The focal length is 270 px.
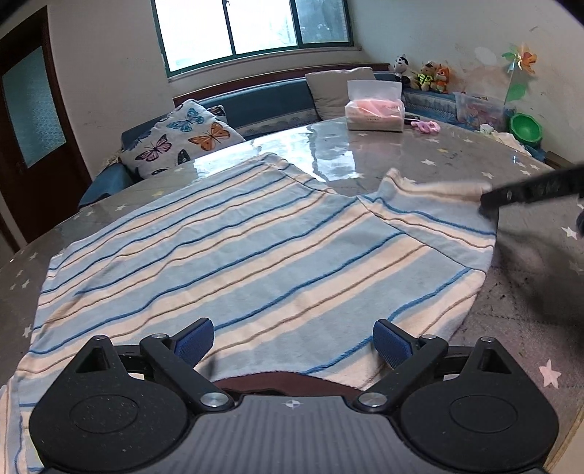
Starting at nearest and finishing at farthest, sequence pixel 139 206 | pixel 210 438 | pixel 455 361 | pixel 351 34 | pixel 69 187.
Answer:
pixel 210 438 → pixel 455 361 → pixel 139 206 → pixel 69 187 → pixel 351 34

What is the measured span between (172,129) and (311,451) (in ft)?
5.455

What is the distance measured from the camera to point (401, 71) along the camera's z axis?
6.304 feet

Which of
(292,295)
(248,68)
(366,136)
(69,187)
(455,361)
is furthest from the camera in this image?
(248,68)

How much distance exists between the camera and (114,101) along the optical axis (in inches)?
52.88

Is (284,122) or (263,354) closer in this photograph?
(263,354)

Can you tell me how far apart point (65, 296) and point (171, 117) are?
1.522m

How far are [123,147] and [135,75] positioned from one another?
0.539 metres

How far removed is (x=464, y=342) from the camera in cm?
13.7

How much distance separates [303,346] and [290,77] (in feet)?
7.821

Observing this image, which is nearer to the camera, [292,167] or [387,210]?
[387,210]

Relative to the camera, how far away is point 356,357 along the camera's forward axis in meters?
0.145

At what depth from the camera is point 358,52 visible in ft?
7.553

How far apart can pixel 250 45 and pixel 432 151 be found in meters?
2.632

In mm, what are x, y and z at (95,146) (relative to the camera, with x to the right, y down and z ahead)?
(-1427, -788, 1436)

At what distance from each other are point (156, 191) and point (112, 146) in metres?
1.676

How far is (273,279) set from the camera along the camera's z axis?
0.205 meters

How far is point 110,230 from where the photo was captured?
0.329 metres

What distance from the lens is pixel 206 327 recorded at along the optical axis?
0.123 metres

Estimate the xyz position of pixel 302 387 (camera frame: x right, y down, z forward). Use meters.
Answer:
(0.004, 0.070, 0.135)

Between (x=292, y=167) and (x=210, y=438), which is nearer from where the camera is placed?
(x=210, y=438)

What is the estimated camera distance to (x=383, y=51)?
2073 mm

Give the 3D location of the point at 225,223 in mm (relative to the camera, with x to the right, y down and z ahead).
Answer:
(-73, -35, 279)
